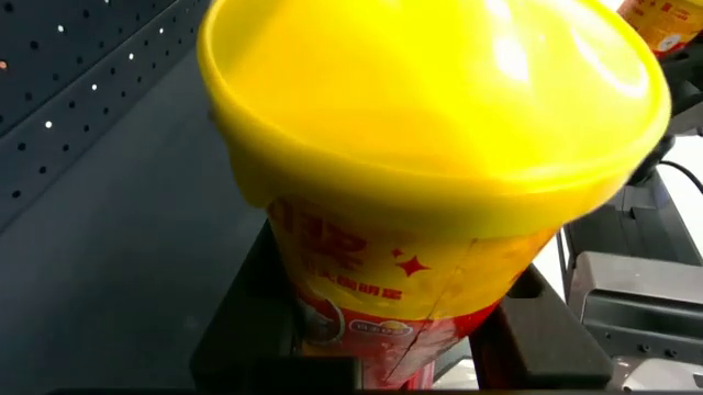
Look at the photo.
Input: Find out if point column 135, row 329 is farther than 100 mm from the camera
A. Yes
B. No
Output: A
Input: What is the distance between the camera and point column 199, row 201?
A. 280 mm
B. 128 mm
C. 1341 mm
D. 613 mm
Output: A
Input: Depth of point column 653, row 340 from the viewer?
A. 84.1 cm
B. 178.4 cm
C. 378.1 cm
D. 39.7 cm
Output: D
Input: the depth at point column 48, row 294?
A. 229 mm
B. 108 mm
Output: A
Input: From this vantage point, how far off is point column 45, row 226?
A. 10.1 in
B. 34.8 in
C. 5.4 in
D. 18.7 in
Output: A
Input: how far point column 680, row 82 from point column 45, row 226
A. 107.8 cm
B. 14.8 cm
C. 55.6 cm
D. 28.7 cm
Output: C
